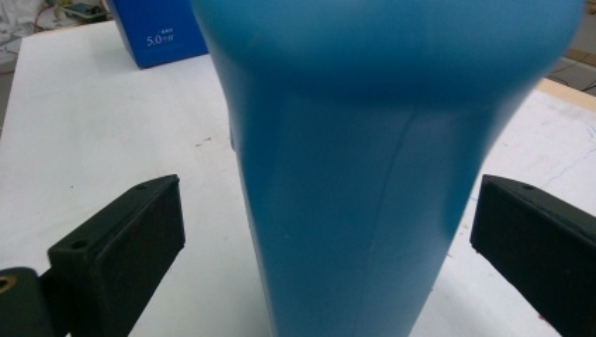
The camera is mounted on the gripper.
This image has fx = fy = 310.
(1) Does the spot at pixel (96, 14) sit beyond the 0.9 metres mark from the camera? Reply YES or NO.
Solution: YES
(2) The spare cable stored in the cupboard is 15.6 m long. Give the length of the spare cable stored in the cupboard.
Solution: 15.6 m
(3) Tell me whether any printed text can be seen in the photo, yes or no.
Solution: Yes, there is some.
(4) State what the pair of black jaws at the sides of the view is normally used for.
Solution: Gripping and holding objects.
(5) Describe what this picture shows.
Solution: A large, smooth blue object stands between two black gripper fingers above a whitish tabletop, with a blue box behind it.
